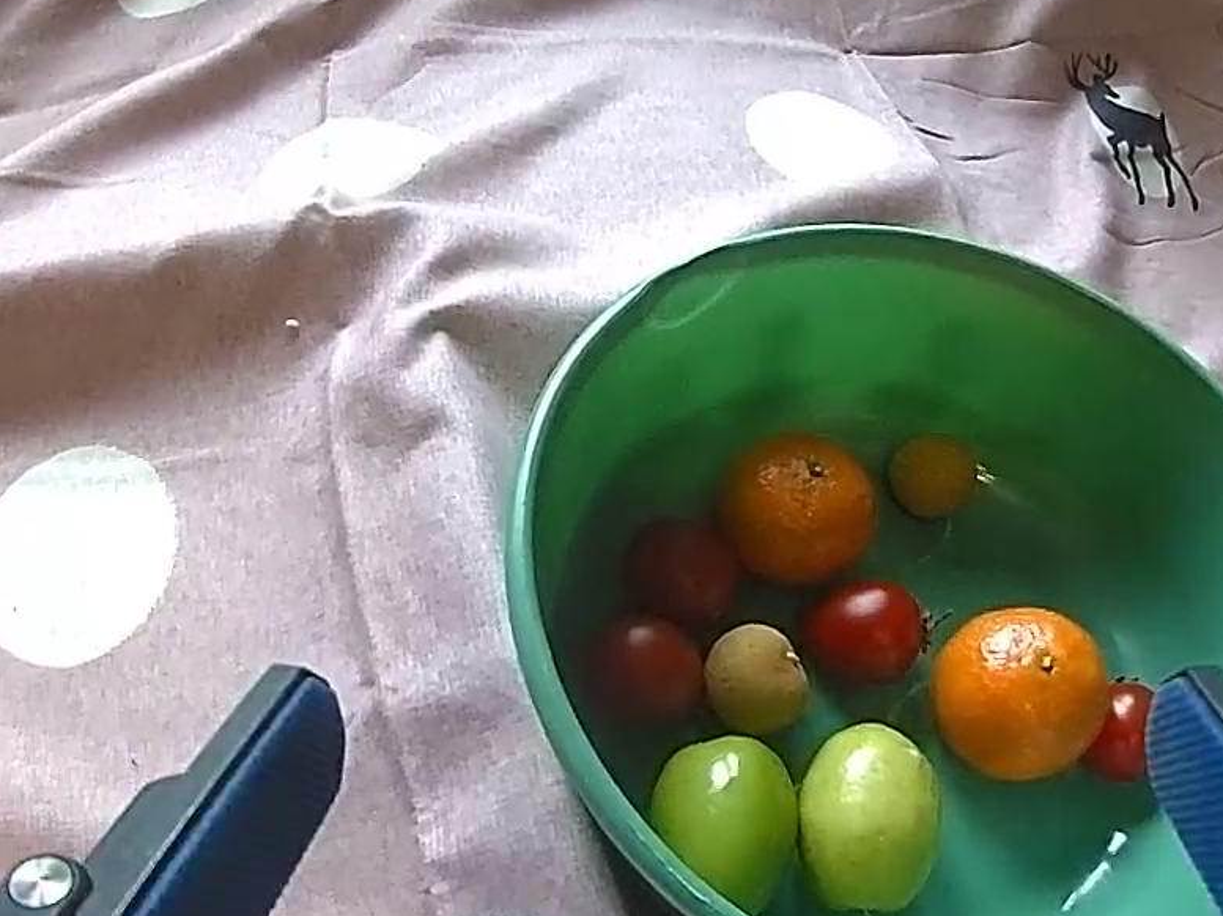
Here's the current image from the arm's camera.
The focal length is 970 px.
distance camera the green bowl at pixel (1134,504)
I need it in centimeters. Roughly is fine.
27 centimeters.
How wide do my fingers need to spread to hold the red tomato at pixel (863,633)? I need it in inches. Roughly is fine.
1 inch.
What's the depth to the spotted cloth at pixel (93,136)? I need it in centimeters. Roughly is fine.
29 centimeters.
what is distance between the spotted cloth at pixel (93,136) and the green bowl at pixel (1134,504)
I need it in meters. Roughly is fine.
0.39 meters.
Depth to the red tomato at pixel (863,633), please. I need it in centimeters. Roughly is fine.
24 centimeters.
